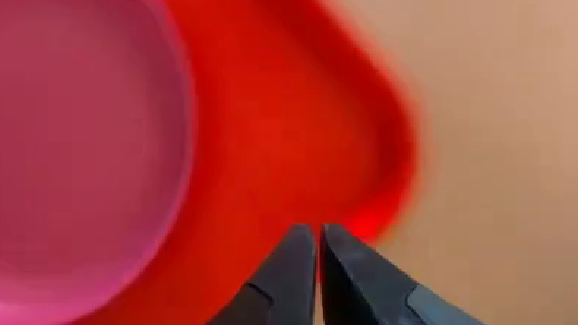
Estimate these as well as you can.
How far away from the viewer does the point at (111, 65) sit?
309 mm

The point at (287, 142) is how far from the camera?
308 mm

How far from the camera would you say the point at (310, 151) is?
307 mm

Report the point-to-point distance between the point at (111, 65) and the point at (152, 192).
87 mm

how far apart the point at (382, 252) and the point at (87, 255)
194 mm

depth from camera for the point at (382, 252)
306 mm

